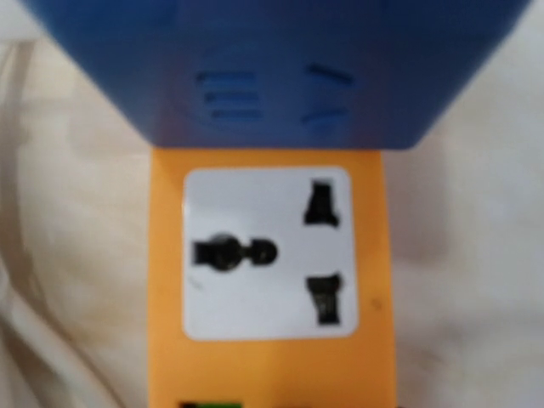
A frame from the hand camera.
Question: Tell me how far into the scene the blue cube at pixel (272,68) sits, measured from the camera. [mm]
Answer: Close to 54 millimeters.

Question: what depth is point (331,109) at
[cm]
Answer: Estimated at 6.7 centimeters.

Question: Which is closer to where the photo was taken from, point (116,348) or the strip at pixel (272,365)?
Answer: The strip at pixel (272,365) is in front.

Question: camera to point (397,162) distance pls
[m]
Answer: It's 0.119 meters away.

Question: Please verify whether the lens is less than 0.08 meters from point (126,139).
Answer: no

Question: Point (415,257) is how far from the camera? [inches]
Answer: The depth is 4.5 inches.

